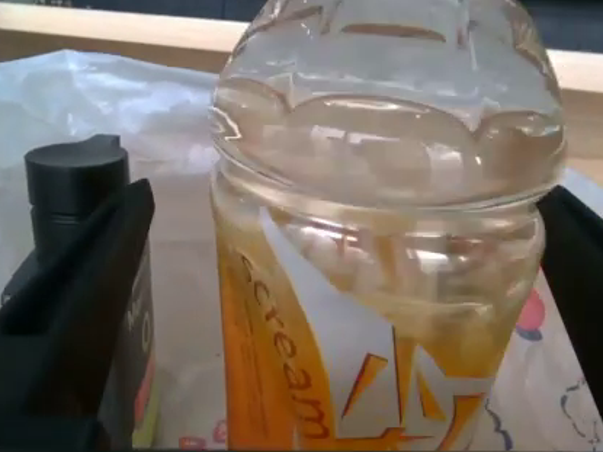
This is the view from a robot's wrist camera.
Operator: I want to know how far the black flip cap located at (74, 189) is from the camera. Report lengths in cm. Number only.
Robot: 15.4
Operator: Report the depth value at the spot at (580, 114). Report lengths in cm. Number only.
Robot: 34.5
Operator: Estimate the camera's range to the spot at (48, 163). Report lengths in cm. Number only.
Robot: 15.3
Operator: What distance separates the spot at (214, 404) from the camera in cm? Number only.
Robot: 24.3
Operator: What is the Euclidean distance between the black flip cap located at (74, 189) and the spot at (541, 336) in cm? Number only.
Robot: 20.1
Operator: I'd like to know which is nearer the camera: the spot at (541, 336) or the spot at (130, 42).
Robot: spot at (541, 336)
